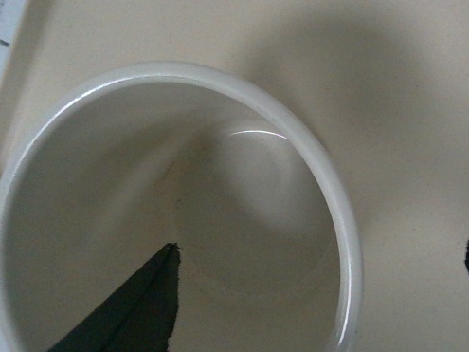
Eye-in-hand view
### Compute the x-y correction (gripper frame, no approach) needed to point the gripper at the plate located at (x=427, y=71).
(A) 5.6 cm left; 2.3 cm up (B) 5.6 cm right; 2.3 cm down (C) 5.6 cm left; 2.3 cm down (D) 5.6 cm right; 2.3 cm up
(D) 5.6 cm right; 2.3 cm up

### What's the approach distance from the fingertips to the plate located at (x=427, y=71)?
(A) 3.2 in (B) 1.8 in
(A) 3.2 in

